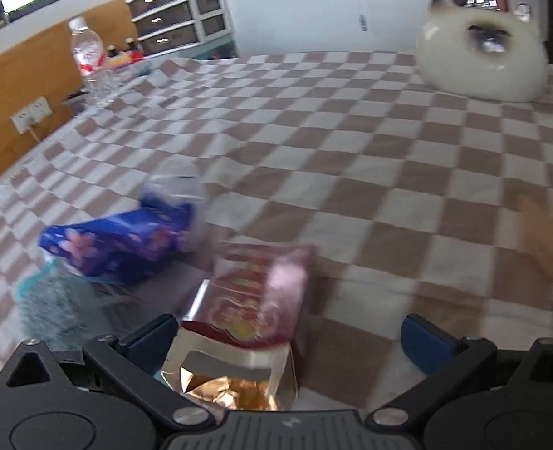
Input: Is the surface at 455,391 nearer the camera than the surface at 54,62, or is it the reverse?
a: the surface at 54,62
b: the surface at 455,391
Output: b
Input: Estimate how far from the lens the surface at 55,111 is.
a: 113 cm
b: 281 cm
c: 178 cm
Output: a
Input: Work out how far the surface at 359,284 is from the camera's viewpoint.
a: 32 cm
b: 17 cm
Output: b
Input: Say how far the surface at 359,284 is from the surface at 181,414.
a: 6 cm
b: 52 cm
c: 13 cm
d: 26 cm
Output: c
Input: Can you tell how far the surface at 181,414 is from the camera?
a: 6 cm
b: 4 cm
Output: a
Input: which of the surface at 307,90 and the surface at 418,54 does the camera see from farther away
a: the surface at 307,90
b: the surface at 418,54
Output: a
